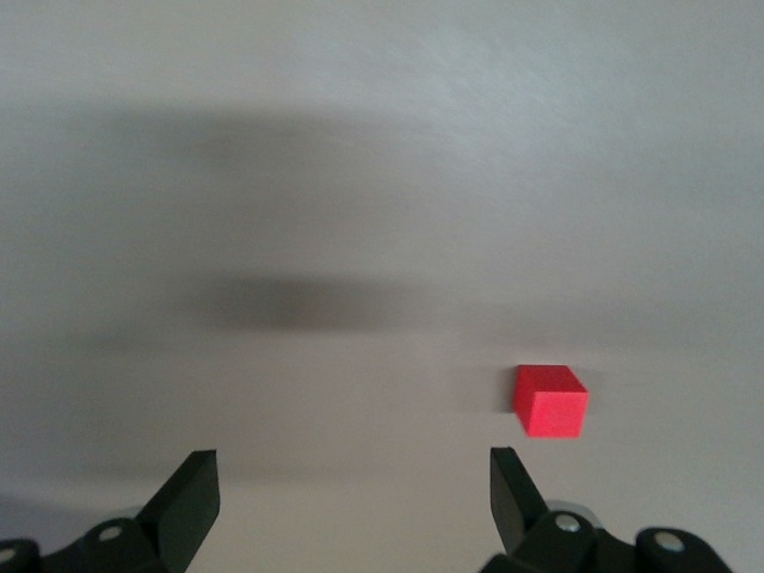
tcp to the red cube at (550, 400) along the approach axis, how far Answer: About 4.9 in
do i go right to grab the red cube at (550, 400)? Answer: Yes
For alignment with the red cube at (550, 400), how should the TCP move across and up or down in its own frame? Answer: 4.6 in to the right, then 1.0 in down
